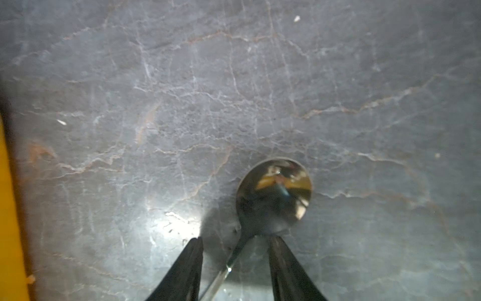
[request] How far sideways must you move the gripper to be aligned with the spoon seen at x=274, y=189, in centimetres? Reply in plain English.
[reply] Close to 2.1 centimeters right.
[request] What's the along-axis gap between the gripper tips and the spoon seen at x=274, y=189, in centimetres? Reply in plain English.
[reply] Looks like 1.1 centimeters.
